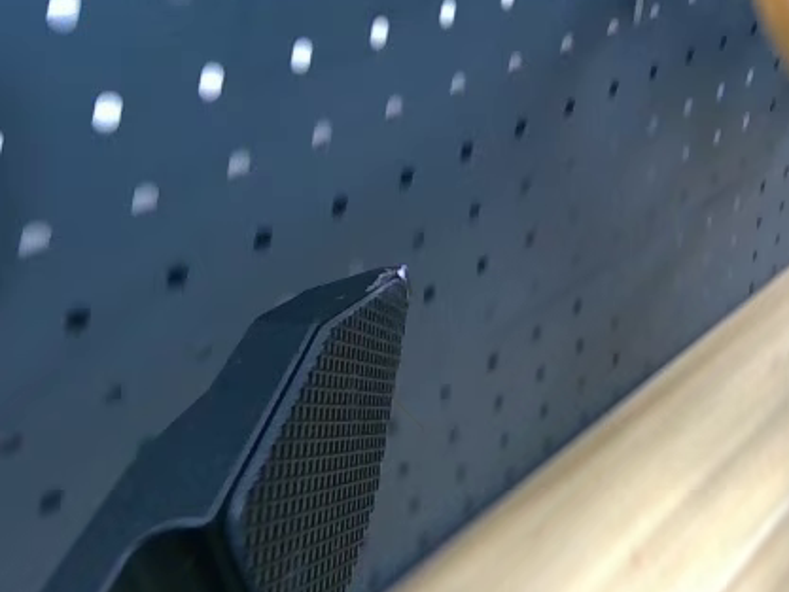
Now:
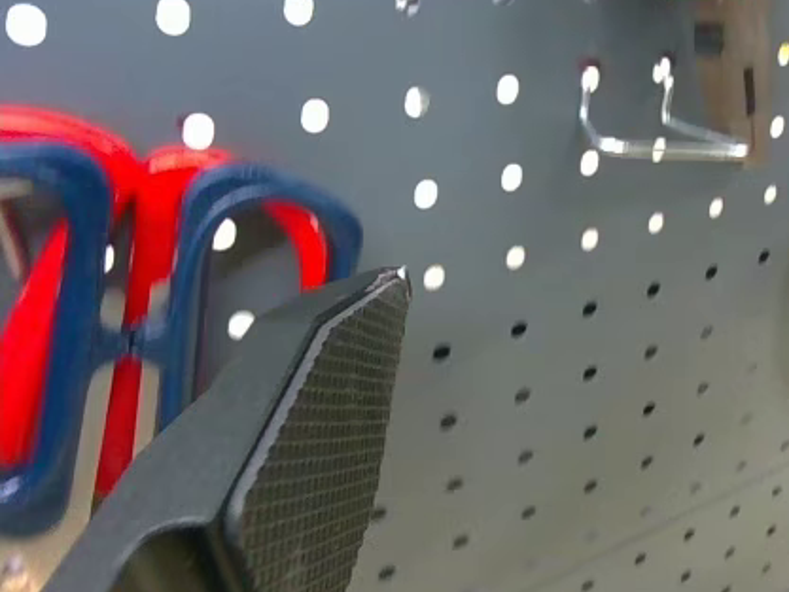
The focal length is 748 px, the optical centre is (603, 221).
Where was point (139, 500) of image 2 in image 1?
on the gripper
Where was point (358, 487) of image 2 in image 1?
on the gripper
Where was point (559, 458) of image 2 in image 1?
hidden
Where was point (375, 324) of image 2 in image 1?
on the gripper
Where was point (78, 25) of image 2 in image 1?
out of view
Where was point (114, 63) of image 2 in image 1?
out of view
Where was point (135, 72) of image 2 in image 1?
out of view
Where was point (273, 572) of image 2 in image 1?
on the gripper
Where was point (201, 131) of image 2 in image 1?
out of view
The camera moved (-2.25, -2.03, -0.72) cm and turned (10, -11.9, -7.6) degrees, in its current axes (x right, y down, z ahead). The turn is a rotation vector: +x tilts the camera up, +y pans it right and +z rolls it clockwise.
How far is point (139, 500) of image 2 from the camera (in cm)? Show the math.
Same point in image 1: it moves with the camera, so can't triangulate
Estimated depth ≈ 5.8 cm
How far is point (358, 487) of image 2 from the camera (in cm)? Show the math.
Same point in image 1: it moves with the camera, so can't triangulate
Estimated depth ≈ 8.4 cm
